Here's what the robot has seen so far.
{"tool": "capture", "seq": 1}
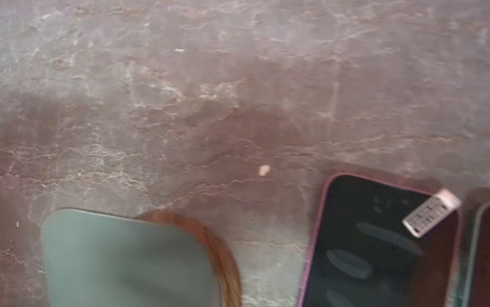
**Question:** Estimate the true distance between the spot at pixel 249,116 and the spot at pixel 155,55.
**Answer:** about 0.079m

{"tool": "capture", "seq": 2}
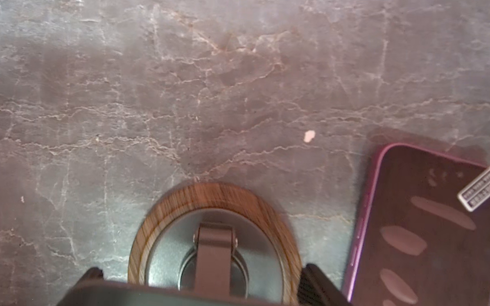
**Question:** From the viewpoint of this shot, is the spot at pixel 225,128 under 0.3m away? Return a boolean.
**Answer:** true

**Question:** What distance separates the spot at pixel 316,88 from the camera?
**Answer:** about 0.170m

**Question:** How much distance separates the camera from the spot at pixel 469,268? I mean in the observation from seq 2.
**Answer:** about 0.173m

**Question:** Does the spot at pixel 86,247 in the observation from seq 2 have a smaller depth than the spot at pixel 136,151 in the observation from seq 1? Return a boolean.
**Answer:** true

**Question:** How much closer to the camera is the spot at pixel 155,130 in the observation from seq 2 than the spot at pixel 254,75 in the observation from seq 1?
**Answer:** 0.084m

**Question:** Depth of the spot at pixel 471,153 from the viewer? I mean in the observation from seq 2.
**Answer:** about 0.184m

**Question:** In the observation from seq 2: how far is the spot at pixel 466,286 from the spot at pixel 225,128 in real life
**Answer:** about 0.147m

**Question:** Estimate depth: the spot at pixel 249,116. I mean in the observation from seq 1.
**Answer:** about 0.232m

